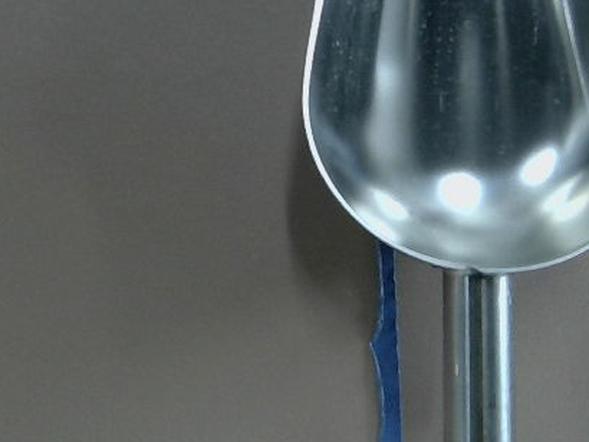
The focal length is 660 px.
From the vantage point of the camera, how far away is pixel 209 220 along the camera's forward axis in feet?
0.752

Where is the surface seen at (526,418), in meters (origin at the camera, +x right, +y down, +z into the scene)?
(0.079, 0.067, 0.231)

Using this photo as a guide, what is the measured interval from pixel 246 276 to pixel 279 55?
7.7cm

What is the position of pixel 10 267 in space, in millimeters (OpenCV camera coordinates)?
(-100, 16, 232)

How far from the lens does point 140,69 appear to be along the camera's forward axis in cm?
22.6

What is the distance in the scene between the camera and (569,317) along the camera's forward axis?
9.00 inches

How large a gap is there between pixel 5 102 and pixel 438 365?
0.575 ft

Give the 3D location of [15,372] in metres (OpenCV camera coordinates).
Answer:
(-0.098, 0.053, 0.235)

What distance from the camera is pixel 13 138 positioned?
0.750 feet

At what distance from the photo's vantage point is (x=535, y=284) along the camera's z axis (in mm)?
228

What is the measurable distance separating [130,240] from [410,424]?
115mm

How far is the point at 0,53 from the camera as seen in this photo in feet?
0.743

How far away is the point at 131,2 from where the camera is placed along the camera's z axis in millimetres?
224

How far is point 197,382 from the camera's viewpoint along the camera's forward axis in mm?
233

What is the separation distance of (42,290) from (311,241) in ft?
0.314

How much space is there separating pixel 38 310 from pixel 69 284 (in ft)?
0.048

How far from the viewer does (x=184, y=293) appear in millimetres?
231

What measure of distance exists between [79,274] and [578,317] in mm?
171
